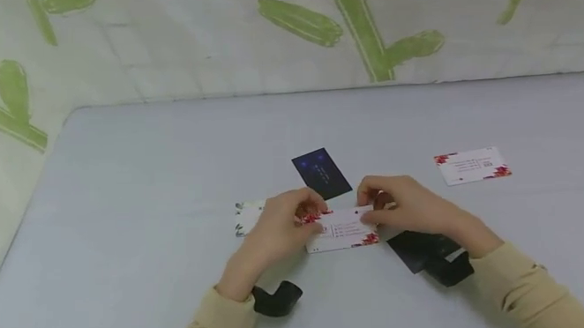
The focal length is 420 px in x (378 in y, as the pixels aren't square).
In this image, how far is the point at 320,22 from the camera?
0.535 meters

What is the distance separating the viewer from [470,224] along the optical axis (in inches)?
16.80

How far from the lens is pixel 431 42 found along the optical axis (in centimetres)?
55.9

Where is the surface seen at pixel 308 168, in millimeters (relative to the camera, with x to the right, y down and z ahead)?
(23, 7, 598)

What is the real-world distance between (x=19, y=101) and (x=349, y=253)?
0.522 m

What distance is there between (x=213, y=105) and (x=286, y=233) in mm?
324

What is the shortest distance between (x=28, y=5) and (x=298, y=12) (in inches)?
13.30

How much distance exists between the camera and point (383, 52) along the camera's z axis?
589 millimetres

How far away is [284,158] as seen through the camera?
2.010 ft

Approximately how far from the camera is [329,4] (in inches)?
20.28

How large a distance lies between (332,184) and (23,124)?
18.08 inches

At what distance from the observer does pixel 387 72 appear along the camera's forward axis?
630 mm

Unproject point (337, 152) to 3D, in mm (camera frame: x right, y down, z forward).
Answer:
(67, -19, 610)

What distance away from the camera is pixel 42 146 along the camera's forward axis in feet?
2.102

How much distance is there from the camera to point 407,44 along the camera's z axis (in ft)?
1.877

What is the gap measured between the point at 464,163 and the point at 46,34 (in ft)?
1.971

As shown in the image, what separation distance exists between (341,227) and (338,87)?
0.278 metres

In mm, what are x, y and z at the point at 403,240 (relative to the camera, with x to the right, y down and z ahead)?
(139, 106, 522)
